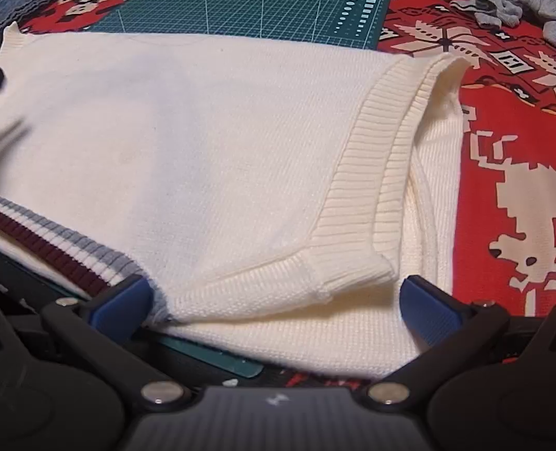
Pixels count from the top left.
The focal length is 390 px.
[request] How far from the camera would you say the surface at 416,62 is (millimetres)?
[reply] Close to 213 millimetres.
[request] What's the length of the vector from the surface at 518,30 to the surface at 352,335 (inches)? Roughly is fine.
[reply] That's roughly 14 inches.
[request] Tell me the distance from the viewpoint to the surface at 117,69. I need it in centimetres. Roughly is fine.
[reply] 25 centimetres from the camera.
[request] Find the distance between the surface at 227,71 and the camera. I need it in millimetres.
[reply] Roughly 235 millimetres.
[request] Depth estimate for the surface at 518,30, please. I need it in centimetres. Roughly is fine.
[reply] The camera is 31 centimetres from the surface at 518,30.
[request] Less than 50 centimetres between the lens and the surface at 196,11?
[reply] Yes
